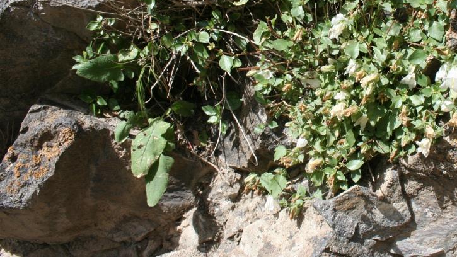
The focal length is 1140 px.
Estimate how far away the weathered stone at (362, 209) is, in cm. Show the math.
Endpoints: (315, 209), (399, 173)
Physical span ≈ 11.9 cm
Apparent span = √((399 − 315)² + (209 − 173)²) = 91 px
Depth = focal length × physical span / apparent span = 1140 × 11.9 / 91 = 149.1 cm
